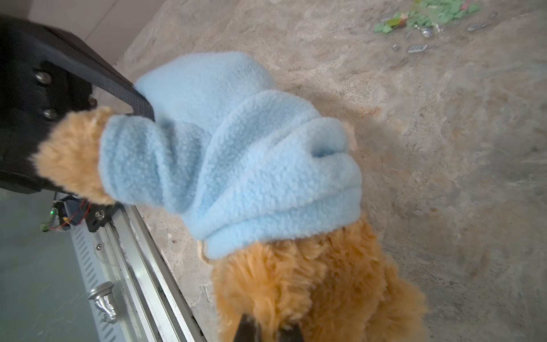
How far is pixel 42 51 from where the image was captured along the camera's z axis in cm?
11.2

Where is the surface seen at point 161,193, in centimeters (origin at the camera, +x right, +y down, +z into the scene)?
(-5.1, 0.4, 9.7)

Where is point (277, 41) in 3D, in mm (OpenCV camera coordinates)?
(22, -216, 310)

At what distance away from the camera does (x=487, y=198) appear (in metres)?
0.17

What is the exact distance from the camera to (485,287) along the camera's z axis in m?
0.16

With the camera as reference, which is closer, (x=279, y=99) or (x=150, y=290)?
(x=279, y=99)

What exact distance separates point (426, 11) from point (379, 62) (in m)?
0.07

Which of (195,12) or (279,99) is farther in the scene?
(195,12)

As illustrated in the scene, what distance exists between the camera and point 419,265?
17.7cm

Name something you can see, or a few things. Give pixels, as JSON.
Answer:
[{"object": "cream drawstring", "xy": [201, 251]}]

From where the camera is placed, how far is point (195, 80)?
4.48 inches

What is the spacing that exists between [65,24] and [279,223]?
0.69 metres

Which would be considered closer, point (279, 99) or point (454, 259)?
point (279, 99)

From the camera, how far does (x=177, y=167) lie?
9.6 centimetres

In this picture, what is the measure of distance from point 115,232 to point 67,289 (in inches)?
4.67

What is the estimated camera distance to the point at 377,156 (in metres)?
0.21

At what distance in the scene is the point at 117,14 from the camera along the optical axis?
0.49 metres

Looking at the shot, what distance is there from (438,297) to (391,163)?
12.1cm
